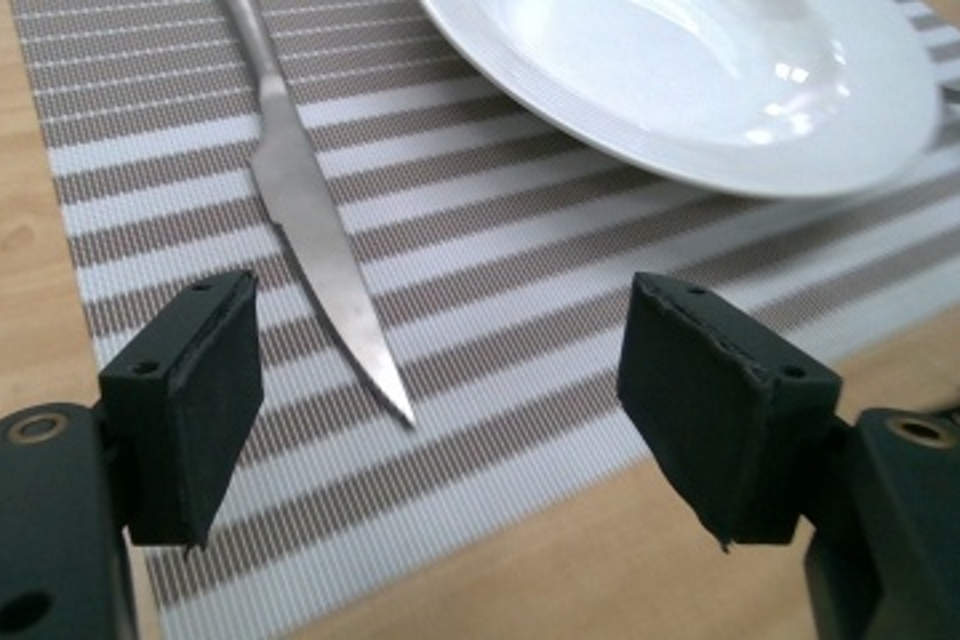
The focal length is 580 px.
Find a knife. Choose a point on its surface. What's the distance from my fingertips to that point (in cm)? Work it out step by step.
Where the fingertips would meet: at (457, 330), depth ≈ 11.2 cm
Knife: at (289, 180), depth ≈ 18.1 cm
Ahead = object depth − fingertip depth = 18.1 − 11.2 = 6.9 cm
Right of the fingertips ≈ -4.6 cm
Down from the fingertips ≈ -4.6 cm
Straight-line distance = √(ahead² + right² + down²) = √(6.9² + (-4.6)² + (-4.6)²) = 9.5 cm
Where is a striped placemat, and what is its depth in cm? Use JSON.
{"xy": [510, 225], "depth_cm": 19.1}
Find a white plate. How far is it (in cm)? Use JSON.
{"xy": [756, 97], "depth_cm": 23.3}
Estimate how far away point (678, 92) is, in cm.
23.0
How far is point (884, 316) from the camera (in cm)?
20.0
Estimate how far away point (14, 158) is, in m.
0.170
